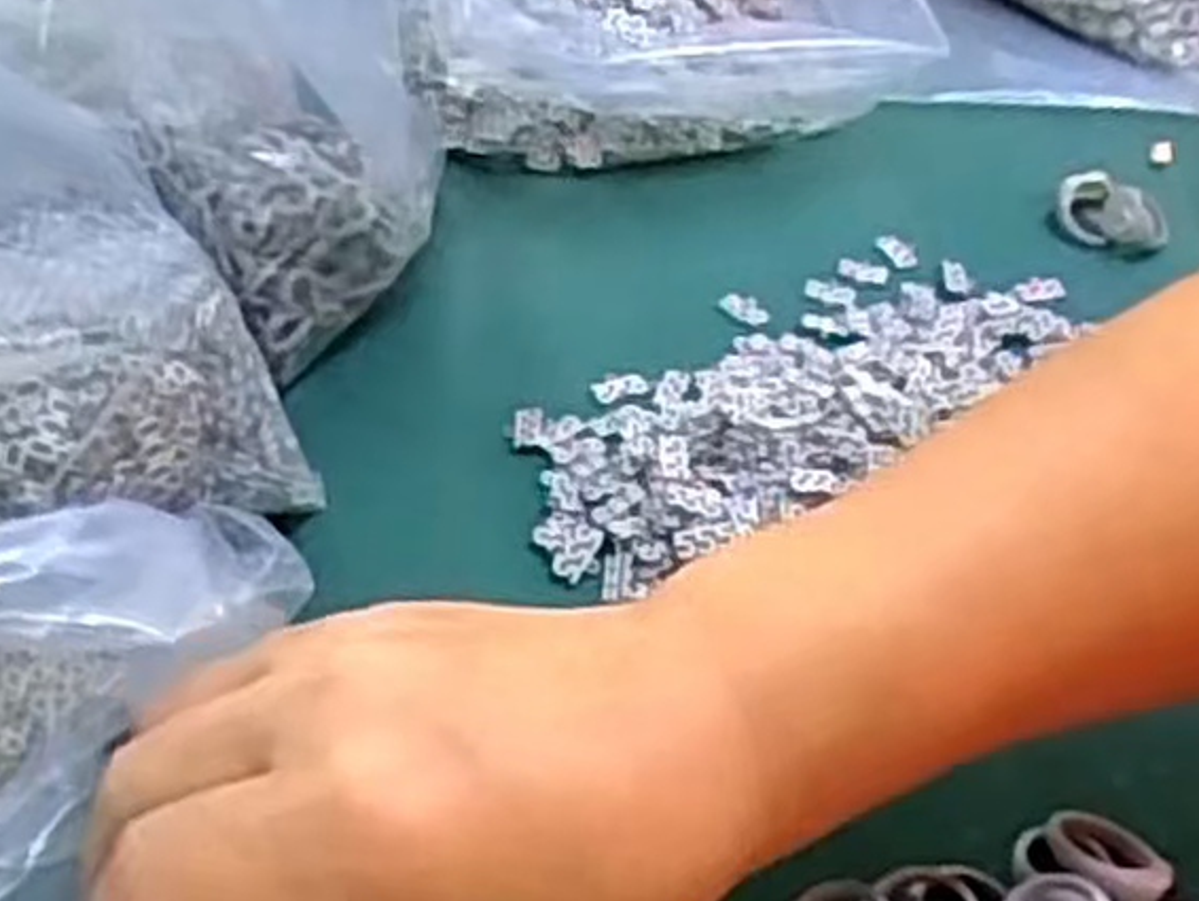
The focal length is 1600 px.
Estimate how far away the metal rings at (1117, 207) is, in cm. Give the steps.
Endpoints: (1052, 213), (1161, 214)
Physical size ~ 3.4 cm
Apparent size = sqrt((1161 - 1052)**2 + (214 - 213)**2) = 109 px
Depth = focal length * physical size / apparent size = 1600 * 3.4 / 109 = 49.9 cm
